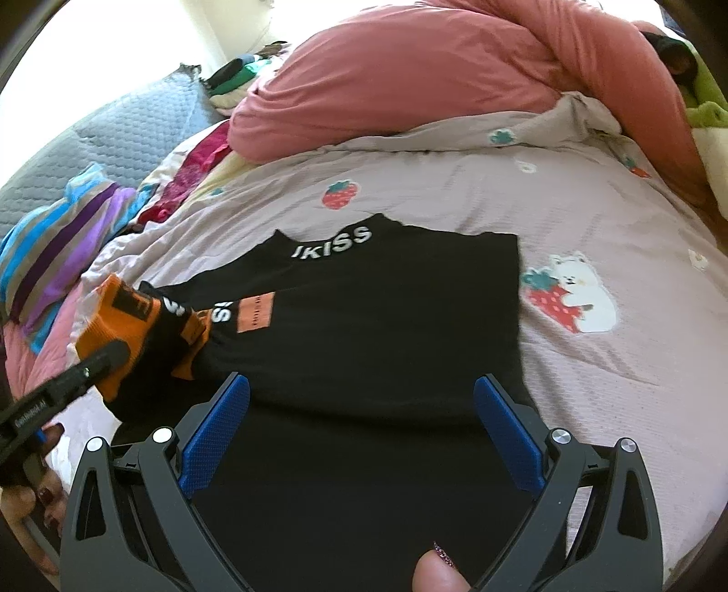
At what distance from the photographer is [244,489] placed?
160mm

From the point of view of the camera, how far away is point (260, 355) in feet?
0.793

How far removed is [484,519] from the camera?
11.3 cm

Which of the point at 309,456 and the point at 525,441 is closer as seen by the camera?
the point at 525,441

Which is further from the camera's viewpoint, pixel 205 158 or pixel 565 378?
pixel 205 158

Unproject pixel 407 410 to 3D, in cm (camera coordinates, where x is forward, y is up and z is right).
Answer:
(17.6, -7.5, 3.1)

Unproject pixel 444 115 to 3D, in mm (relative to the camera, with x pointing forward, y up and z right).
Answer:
(360, 292, 131)

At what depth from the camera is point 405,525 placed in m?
0.125

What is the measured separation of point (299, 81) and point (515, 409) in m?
0.561

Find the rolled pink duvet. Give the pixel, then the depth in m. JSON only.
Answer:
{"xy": [432, 73], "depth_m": 0.315}

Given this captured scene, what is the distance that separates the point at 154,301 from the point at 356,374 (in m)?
0.166

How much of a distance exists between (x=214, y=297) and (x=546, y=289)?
361mm

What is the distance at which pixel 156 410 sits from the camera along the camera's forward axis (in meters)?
0.226

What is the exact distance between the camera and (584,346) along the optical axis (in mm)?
161

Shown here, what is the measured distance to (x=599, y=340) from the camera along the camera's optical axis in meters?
0.159

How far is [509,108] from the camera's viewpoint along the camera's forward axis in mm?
321

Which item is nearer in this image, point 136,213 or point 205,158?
point 136,213

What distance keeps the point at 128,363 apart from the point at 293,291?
7.03 inches
